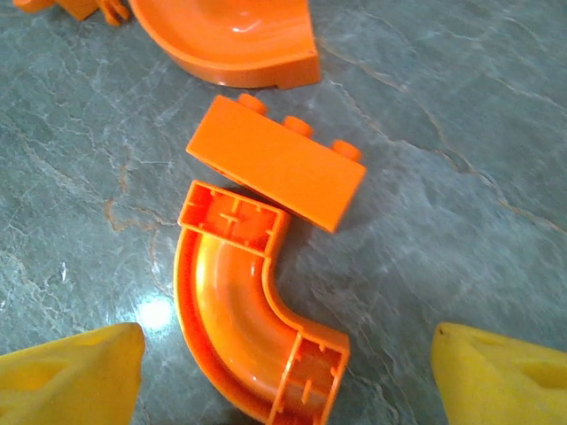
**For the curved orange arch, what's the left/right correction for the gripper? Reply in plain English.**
Estimate: 18 mm left.

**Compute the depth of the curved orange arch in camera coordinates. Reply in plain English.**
Depth: 109 mm.

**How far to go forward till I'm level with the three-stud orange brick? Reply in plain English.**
Close to 21 mm.

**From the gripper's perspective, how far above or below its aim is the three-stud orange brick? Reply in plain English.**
Roughly 40 mm up.

